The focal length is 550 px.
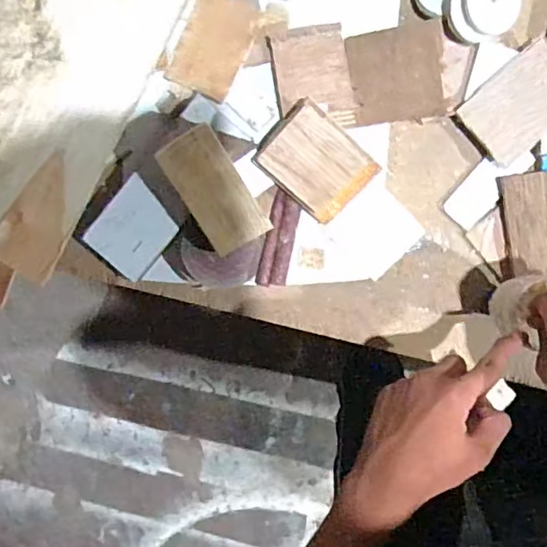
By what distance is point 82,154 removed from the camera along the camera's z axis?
20.75 inches

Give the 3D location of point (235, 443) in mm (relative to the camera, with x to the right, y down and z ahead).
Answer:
(-95, 426, 1378)

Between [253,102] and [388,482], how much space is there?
0.365 meters

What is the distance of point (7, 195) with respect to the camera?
1.710ft

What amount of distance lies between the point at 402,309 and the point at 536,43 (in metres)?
0.278

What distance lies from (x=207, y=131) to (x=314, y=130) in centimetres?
10.1

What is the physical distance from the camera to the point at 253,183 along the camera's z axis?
53.0 centimetres

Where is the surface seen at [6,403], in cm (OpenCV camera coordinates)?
(-67.1, 32.7, 138.7)

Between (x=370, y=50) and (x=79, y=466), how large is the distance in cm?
127.4

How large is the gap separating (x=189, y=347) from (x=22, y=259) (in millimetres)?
860

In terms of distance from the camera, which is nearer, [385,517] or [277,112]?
[385,517]

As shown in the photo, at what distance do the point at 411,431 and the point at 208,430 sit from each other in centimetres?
102.8

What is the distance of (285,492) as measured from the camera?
4.407 ft

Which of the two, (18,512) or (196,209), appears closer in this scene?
(196,209)

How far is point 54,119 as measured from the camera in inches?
20.31

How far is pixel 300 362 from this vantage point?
1354 millimetres

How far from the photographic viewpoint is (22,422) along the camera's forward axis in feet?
4.572

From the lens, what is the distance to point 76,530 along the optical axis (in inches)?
56.31

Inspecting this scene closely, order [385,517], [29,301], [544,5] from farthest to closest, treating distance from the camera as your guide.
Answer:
[29,301]
[544,5]
[385,517]

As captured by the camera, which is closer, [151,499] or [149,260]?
[149,260]

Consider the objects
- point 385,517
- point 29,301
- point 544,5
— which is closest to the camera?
point 385,517

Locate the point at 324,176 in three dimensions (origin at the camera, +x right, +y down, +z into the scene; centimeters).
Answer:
(4.6, -8.7, 49.4)

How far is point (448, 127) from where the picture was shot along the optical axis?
1.760 feet
